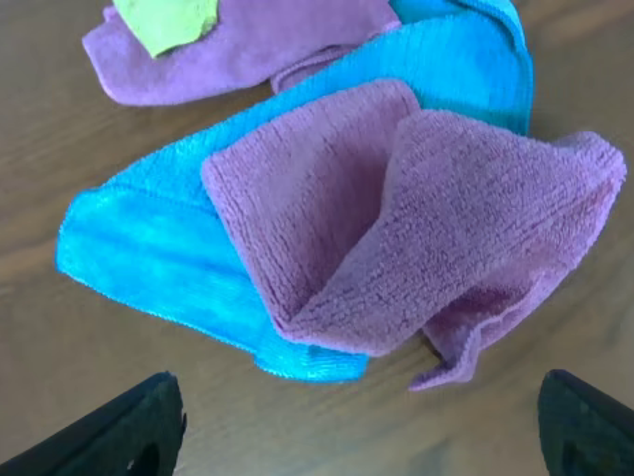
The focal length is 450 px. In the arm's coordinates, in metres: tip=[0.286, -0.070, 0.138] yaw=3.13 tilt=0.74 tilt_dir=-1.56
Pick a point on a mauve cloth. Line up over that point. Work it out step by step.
Mauve cloth: pixel (414, 219)
Spot straight below the gripper: (362, 394)
Gap right in the picture: about 0.022 m
Gap up in the picture: about 0.066 m
Picture right, in the arm's axes = (cos(yaw), sin(yaw)) = (cos(3.13), sin(3.13)) = (-1.000, 0.012)
Picture up, in the arm's axes = (-sin(yaw), cos(yaw)) = (-0.012, -1.000)
Move = gap right * picture right + gap up * picture up = 0.022 * (-1.000, 0.012) + 0.066 * (-0.012, -1.000) = (-0.023, -0.066) m
Goal = tip + move = (0.286, -0.070) + (-0.023, -0.066) = (0.263, -0.136) m
Distance to move = sqrt((-0.023)^2 + (-0.066)^2) = 0.070 m
Lined up before the move (within 0.02 m)? 0.070 >= 0.02, so no
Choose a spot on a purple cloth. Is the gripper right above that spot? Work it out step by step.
Purple cloth: pixel (273, 40)
Spot straight below the gripper: (362, 394)
Gap right in the picture: about -0.051 m
Gap up in the picture: about 0.201 m
Picture right, in the arm's axes = (cos(yaw), sin(yaw)) = (cos(3.13), sin(3.13)) = (-1.000, 0.012)
Picture up, in the arm's axes = (-sin(yaw), cos(yaw)) = (-0.012, -1.000)
Move = gap right * picture right + gap up * picture up = -0.051 * (-1.000, 0.012) + 0.201 * (-0.012, -1.000) = (0.049, -0.202) m
Goal = tip + move = (0.286, -0.070) + (0.049, -0.202) = (0.335, -0.272) m
Distance to move = sqrt(0.049^2 + (-0.202)^2) = 0.208 m
Lined up (within 0.02 m)? 0.208 >= 0.02, so no
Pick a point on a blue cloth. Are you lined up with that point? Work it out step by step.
Blue cloth: pixel (146, 250)
Spot straight below the gripper: (362, 394)
Gap right in the picture: about -0.123 m
Gap up in the picture: about 0.078 m
Picture right, in the arm's axes = (cos(yaw), sin(yaw)) = (cos(3.13), sin(3.13)) = (-1.000, 0.012)
Picture up, in the arm's axes = (-sin(yaw), cos(yaw)) = (-0.012, -1.000)
Move = gap right * picture right + gap up * picture up = -0.123 * (-1.000, 0.012) + 0.078 * (-0.012, -1.000) = (0.122, -0.079) m
Goal = tip + move = (0.286, -0.070) + (0.122, -0.079) = (0.408, -0.149) m
Distance to move = sqrt(0.122^2 + (-0.079)^2) = 0.145 m
Lined up (within 0.02 m)? 0.145 >= 0.02, so no
